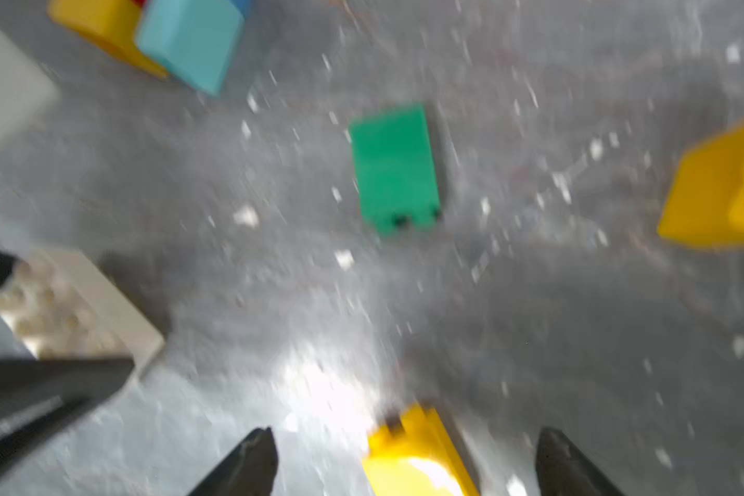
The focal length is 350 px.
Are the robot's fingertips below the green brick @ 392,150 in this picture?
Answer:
yes
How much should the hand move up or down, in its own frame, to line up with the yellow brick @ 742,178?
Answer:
up 59 mm
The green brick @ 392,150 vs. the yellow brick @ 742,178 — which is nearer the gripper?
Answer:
the green brick
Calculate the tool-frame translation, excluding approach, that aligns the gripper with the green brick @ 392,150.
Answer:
left 8 mm and up 57 mm
